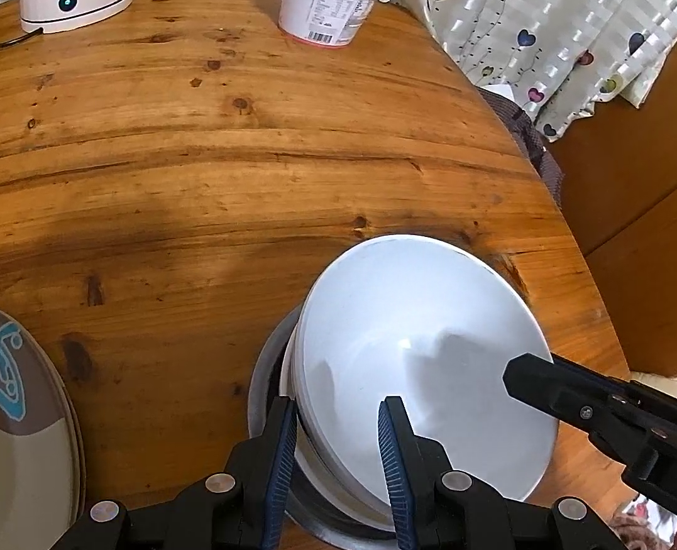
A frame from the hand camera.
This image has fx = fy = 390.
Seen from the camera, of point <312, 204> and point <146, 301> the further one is point <312, 204>.
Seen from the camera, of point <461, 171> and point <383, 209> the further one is point <461, 171>.
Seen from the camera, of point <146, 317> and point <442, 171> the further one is point <442, 171>.
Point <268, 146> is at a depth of 270mm.
